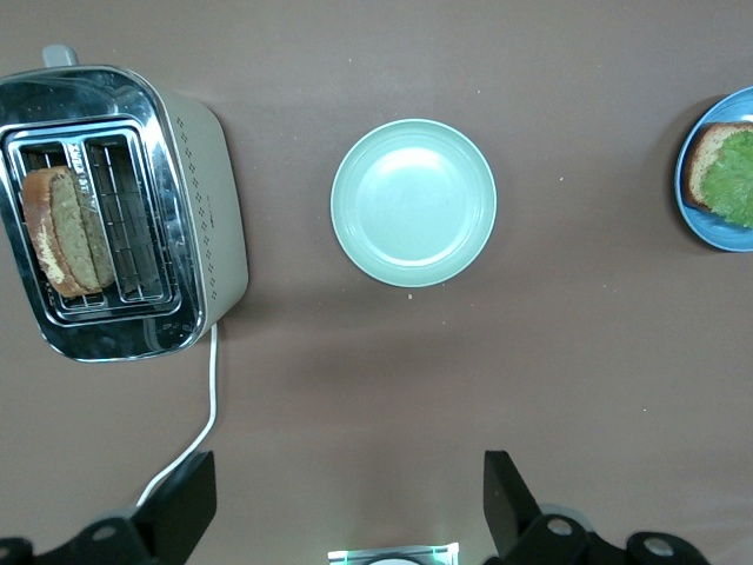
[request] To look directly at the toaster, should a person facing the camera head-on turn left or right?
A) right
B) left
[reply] A
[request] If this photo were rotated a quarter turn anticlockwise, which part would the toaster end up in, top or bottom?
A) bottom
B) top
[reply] A
